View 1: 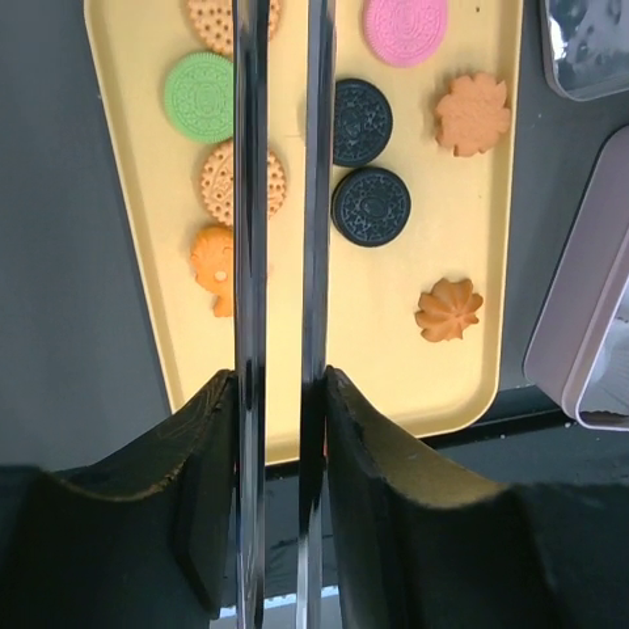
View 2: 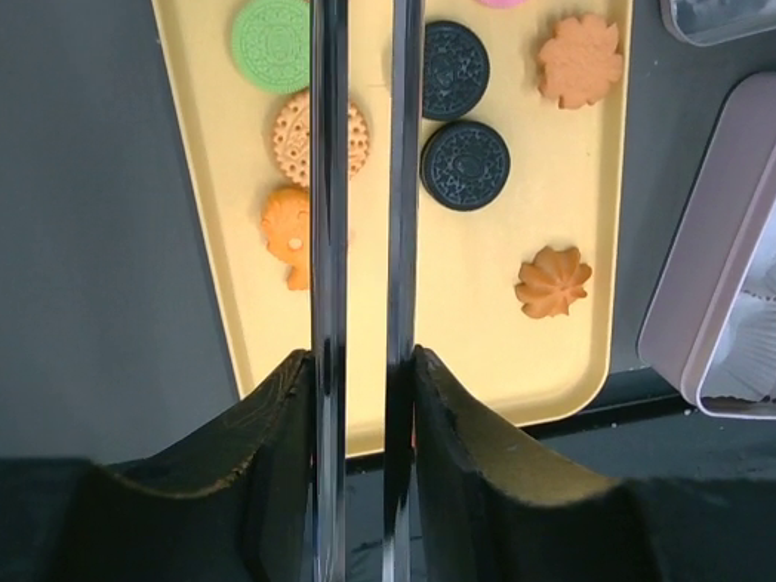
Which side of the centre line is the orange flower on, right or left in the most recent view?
Right
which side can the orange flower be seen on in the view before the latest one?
Right
